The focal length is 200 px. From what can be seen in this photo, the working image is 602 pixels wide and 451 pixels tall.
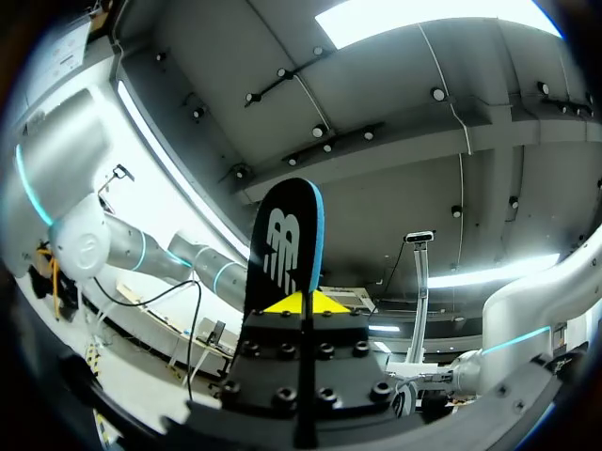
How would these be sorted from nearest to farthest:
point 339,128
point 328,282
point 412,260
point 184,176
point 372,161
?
point 372,161 < point 339,128 < point 184,176 < point 412,260 < point 328,282

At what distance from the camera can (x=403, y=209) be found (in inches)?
95.96

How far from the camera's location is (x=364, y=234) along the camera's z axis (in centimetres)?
304.8

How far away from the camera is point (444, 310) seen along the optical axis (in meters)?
3.348

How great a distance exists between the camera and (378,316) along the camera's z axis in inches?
159.88

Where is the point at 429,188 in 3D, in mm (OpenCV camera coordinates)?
(1510, -401, 2056)

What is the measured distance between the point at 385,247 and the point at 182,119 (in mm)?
3859

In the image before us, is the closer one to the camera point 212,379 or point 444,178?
point 444,178

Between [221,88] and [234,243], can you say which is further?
[234,243]

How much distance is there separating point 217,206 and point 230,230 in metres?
0.439

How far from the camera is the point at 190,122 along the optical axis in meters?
2.447

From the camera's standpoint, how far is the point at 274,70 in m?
1.738

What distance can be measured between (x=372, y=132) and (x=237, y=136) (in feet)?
6.205

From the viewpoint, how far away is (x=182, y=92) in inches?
86.55

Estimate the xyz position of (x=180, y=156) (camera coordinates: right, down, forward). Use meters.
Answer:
(-1.856, -0.962, 2.403)

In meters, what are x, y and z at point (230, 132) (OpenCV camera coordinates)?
(-1.102, -1.309, 2.586)

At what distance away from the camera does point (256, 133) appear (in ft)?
8.057

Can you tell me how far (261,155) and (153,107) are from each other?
196.2 centimetres

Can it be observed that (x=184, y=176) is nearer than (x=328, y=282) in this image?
Yes

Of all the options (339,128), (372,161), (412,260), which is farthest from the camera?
(412,260)

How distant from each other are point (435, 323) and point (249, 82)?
6.271 m

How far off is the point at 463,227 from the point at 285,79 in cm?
299.5

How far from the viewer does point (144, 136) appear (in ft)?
6.855
